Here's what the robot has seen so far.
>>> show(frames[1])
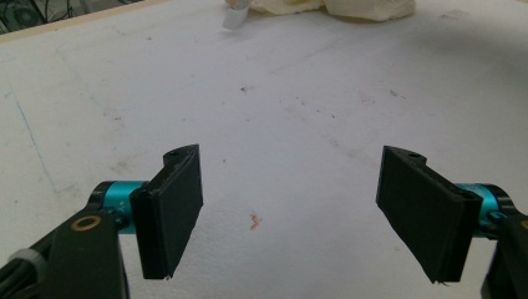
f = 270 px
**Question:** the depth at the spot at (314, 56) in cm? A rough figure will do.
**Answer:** The camera is 31 centimetres from the spot at (314, 56).

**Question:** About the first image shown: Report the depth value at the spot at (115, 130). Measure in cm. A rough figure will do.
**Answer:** It's about 22 centimetres away.

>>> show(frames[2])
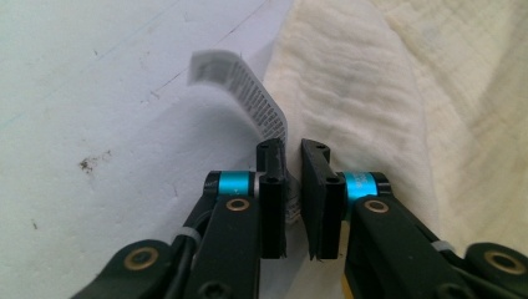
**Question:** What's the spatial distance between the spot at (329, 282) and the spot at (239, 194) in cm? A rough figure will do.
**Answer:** I get 5 centimetres.

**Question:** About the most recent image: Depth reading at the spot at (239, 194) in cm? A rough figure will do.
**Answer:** Roughly 8 centimetres from the viewpoint.

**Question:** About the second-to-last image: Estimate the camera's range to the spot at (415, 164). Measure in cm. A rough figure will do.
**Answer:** The spot at (415, 164) sits about 8 centimetres away.

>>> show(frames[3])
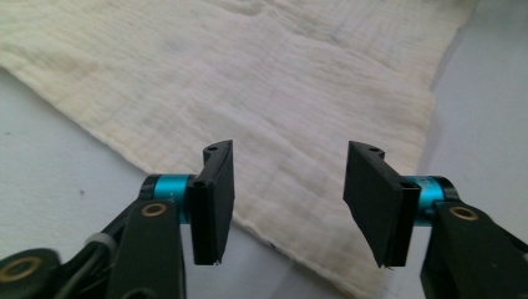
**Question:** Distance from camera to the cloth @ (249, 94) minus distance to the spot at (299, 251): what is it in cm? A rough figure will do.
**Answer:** It's 4 centimetres deeper.

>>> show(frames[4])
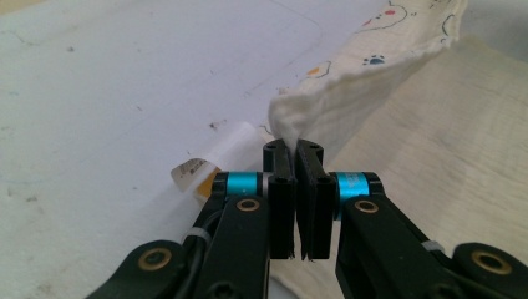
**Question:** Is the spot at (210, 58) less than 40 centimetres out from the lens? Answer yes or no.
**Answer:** Yes

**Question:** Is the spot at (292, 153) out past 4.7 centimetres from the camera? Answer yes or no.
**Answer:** Yes

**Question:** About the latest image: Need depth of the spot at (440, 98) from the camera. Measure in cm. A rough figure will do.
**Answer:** Maybe 22 centimetres.

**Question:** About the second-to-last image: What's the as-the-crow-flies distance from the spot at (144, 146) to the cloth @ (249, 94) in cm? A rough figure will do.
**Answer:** About 6 centimetres.

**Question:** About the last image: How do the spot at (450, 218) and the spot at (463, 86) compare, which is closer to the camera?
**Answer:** The spot at (450, 218) is nearer.

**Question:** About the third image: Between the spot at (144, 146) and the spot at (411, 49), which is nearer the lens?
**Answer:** It looks like the spot at (144, 146) is nearer.

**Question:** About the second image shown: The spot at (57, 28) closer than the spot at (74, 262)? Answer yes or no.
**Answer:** No

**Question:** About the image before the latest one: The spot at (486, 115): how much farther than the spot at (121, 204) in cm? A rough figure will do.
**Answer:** It's 5 centimetres farther away.

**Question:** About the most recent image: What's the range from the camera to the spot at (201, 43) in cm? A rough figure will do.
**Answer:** Somewhere near 25 centimetres.

